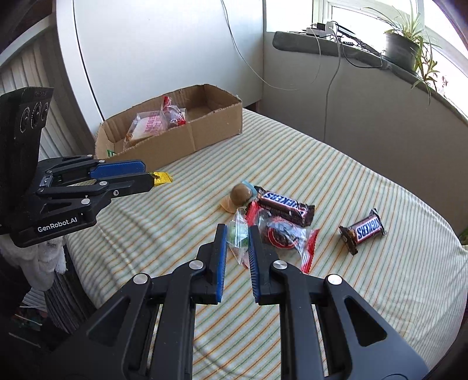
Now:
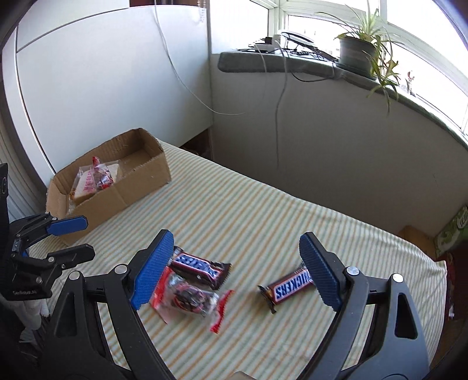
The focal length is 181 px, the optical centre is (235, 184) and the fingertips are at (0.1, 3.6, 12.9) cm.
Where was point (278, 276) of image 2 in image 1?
[354, 221]
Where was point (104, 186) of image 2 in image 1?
[180, 122]
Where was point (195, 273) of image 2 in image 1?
[286, 210]
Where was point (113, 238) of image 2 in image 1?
[180, 179]
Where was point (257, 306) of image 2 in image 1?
[338, 248]
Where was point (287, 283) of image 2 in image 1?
[365, 225]
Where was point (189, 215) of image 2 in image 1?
[267, 161]
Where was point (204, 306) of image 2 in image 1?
[298, 242]
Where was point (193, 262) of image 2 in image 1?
[282, 200]
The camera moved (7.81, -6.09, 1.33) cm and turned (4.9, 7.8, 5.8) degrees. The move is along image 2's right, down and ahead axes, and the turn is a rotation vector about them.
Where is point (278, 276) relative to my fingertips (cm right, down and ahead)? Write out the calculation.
Same point in image 1: (354, 221)
Lens distortion: too large to triangulate
Depth by eye ≈ 19.6 cm
Right of the camera ≈ 5.3 cm
Down from the camera ≈ 11.3 cm
From the fingertips = (right, down, depth) - fingertips = (5.3, 11.3, 19.6) - (0.1, 3.6, 12.9) = (5.2, 7.7, 6.7) cm
Between the fingers? no
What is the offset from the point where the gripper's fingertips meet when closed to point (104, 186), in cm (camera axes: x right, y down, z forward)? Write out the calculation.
Same point in image 1: (180, 122)
Lens distortion: too large to triangulate
Depth by eye ≈ 21.8 cm
Right of the camera ≈ -19.6 cm
Down from the camera ≈ 0.3 cm
From the fingertips = (right, down, depth) - fingertips = (-19.6, 0.3, 21.8) - (0.1, 3.6, 12.9) = (-19.7, -3.3, 8.9) cm
Between the fingers? no
